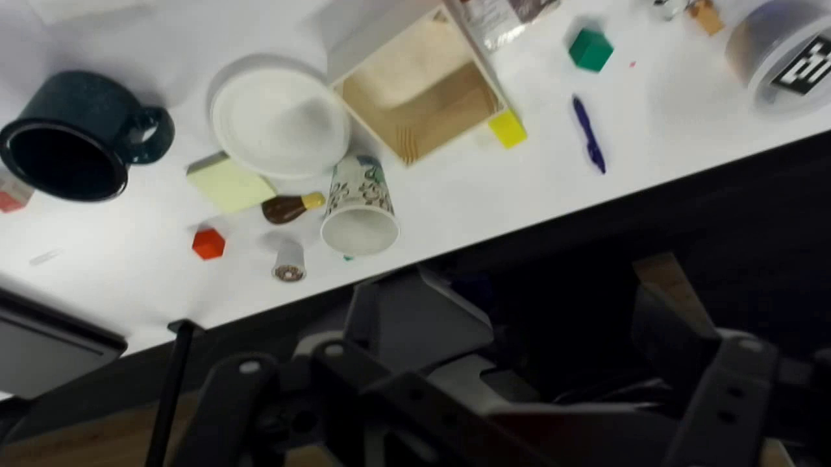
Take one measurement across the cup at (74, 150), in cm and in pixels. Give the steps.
Actual size ≈ 12.9 cm
Edges: (40, 189), (128, 91)
Size in the image = √((128 − 40)² + (189 − 91)²) = 132 px
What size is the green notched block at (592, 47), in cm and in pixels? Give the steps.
Actual size ≈ 3.9 cm
Edges: (580, 67), (601, 33)
Size in the image = √((601 − 580)² + (67 − 33)²) = 40 px
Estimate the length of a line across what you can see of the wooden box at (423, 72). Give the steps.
Actual size ≈ 13.9 cm
Edges: (352, 113), (475, 43)
Size in the image = √((475 − 352)² + (113 − 43)²) = 142 px
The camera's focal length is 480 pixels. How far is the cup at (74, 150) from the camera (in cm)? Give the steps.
Depth = focal length × actual size / size in the image = 480 × 12.9 / 132 = 46.9 cm
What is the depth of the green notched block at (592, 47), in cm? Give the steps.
Depth = focal length × actual size / size in the image = 480 × 3.9 / 40 = 46.8 cm
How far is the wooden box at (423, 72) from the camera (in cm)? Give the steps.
Depth = focal length × actual size / size in the image = 480 × 13.9 / 142 = 47.0 cm
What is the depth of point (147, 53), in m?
0.47
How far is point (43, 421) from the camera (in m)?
2.60
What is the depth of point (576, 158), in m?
0.64
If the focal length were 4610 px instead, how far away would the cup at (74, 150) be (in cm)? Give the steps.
Depth = focal length × actual size / size in the image = 4610 × 12.9 / 132 = 450.5 cm
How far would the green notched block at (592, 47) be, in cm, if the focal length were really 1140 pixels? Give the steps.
Depth = focal length × actual size / size in the image = 1140 × 3.9 / 40 = 111.2 cm
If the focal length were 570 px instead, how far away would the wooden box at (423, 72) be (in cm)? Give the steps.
Depth = focal length × actual size / size in the image = 570 × 13.9 / 142 = 55.8 cm
